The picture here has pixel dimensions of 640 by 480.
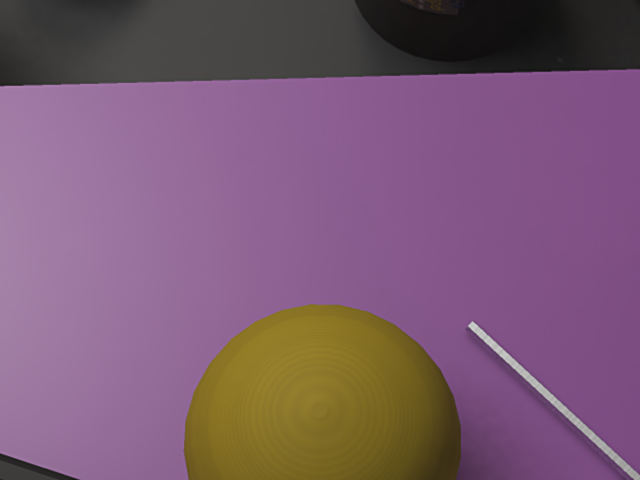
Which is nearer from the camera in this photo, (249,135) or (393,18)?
(249,135)

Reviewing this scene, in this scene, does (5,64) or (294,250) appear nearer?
(294,250)

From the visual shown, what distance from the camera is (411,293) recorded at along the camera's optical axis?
1.149 ft

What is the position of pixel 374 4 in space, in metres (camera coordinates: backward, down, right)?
(-0.639, -0.100, 0.023)

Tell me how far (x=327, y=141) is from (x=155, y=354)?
6.6 cm

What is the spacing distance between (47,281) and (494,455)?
111 millimetres

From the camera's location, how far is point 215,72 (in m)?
0.656

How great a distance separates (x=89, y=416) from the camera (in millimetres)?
342

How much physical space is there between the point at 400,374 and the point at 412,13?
0.352 meters

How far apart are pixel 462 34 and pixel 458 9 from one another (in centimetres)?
2.3

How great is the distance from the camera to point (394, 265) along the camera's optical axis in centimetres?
35.3

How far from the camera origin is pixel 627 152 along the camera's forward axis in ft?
1.184

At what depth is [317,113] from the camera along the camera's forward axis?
14.42 inches

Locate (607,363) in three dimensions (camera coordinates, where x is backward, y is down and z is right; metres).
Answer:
(-0.343, 0.028, 0.065)

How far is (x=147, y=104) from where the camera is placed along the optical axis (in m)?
0.368

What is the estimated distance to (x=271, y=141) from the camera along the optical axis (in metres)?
0.364

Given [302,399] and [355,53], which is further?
[355,53]
